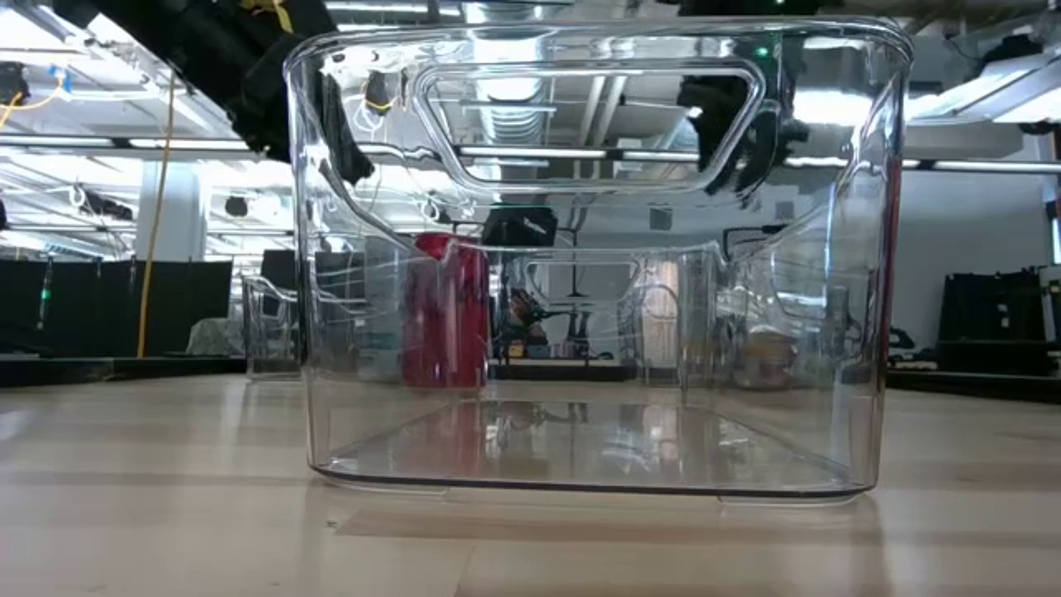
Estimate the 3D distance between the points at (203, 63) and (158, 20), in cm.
3.4
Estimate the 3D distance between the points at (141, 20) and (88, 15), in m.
0.046
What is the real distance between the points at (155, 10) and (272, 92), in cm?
11.1
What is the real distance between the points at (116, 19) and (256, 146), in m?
0.124
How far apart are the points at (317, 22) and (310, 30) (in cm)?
0.8
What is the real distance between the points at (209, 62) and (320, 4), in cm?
9.2
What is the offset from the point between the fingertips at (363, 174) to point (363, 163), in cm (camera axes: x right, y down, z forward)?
0.9, -0.2, -3.0
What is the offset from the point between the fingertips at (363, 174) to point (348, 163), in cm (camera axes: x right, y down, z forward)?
0.0, 0.0, -3.7
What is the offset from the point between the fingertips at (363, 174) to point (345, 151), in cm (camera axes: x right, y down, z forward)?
-0.1, -0.8, -4.1
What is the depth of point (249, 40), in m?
0.388
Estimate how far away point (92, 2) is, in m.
0.360
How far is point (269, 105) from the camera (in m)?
0.335
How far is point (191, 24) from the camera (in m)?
0.367
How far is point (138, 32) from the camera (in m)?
0.367
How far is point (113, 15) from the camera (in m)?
0.362
